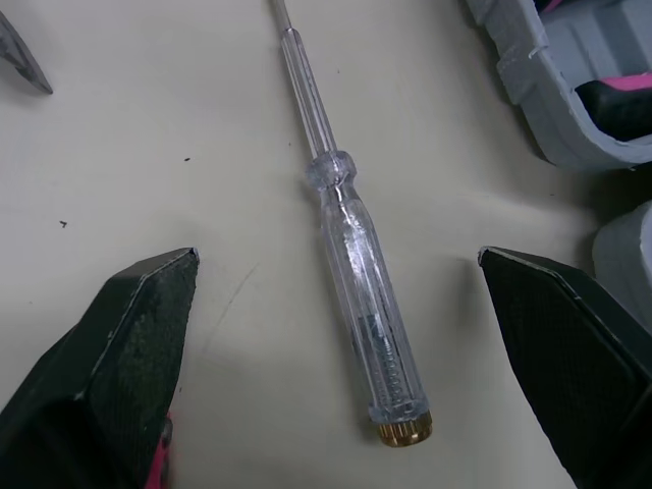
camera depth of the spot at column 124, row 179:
11 cm
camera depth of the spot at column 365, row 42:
12 cm
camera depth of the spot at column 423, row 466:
9 cm
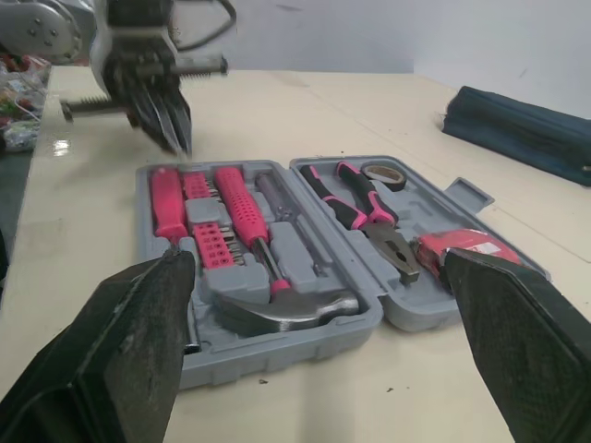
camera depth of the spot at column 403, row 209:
30 cm
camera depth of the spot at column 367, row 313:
19 cm
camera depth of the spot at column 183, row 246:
22 cm
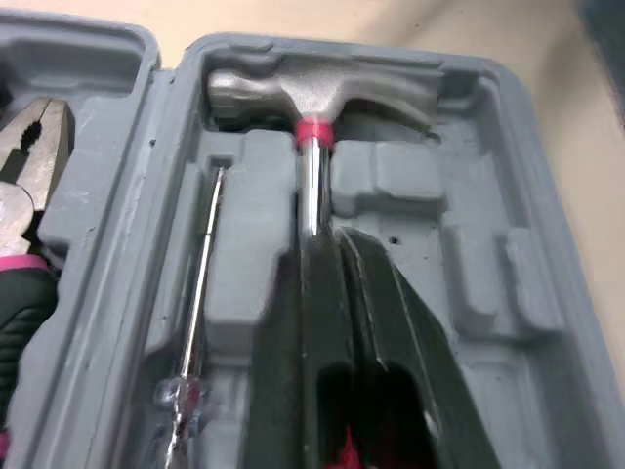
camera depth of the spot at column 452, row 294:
11 cm
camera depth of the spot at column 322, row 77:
13 cm
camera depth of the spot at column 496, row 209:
12 cm
